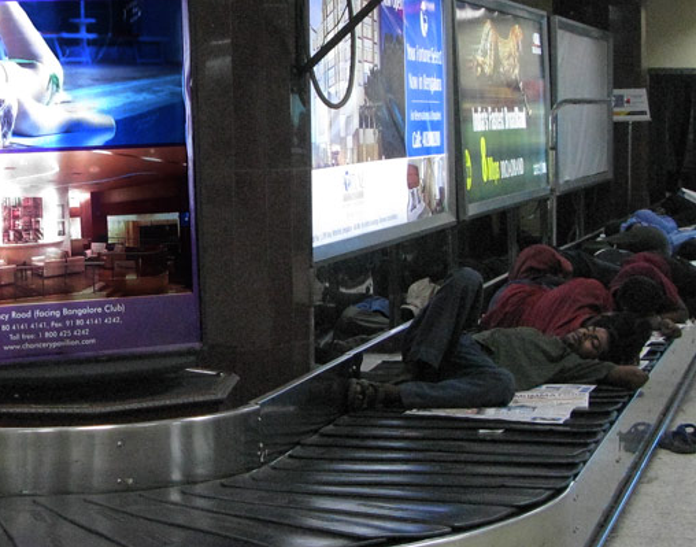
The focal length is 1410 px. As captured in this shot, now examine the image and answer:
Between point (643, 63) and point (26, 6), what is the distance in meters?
13.3

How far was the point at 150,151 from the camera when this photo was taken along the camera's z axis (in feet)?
14.1

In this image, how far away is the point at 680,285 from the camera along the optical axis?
26.9 ft

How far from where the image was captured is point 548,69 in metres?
11.6

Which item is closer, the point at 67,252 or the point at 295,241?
the point at 67,252

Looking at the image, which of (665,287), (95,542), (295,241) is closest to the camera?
(95,542)

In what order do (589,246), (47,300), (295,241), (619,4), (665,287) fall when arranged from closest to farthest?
1. (47,300)
2. (295,241)
3. (665,287)
4. (589,246)
5. (619,4)

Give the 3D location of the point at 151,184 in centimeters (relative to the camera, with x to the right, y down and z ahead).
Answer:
(-60, -27, 433)

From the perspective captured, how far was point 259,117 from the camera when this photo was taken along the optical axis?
490 cm

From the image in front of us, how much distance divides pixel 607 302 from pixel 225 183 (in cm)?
238

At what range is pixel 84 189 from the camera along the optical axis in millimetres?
4182

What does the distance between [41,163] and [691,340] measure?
479 cm

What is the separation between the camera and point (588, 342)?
599cm

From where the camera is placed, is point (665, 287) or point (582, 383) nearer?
point (582, 383)

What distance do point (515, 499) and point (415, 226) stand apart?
334 cm

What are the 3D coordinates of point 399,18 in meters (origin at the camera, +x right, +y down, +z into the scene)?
(0.25, -1.25, 6.97)

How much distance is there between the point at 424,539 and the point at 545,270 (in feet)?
14.0

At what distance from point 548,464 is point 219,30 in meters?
1.79

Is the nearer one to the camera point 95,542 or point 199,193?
point 95,542

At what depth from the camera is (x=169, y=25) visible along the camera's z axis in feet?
14.2

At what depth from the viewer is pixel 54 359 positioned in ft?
13.9

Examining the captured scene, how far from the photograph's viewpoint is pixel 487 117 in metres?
9.00

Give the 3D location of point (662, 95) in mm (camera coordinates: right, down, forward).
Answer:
(3808, -2154, 17197)
